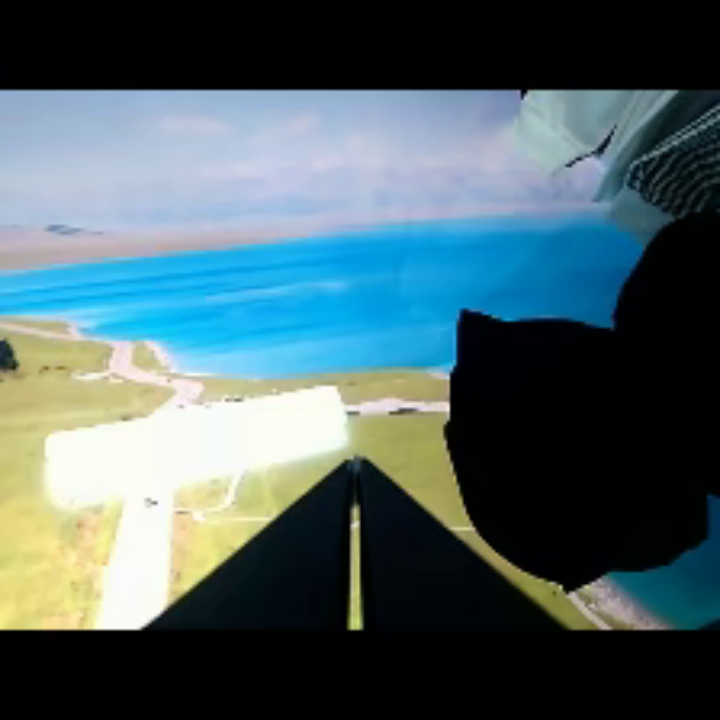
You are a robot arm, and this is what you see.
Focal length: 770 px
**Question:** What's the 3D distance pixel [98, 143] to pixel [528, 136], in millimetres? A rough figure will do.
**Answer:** 551 millimeters

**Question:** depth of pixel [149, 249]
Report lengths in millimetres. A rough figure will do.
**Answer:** 727 millimeters

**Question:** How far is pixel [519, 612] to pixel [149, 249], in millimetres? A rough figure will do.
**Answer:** 662 millimeters

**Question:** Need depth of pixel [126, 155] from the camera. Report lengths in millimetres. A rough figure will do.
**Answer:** 767 millimeters

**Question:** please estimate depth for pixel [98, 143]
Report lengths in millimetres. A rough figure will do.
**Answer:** 763 millimeters

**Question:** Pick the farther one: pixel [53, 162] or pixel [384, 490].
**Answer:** pixel [53, 162]

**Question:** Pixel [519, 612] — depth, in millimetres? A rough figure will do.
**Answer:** 115 millimeters

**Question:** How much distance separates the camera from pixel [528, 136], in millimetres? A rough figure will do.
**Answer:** 1008 millimeters

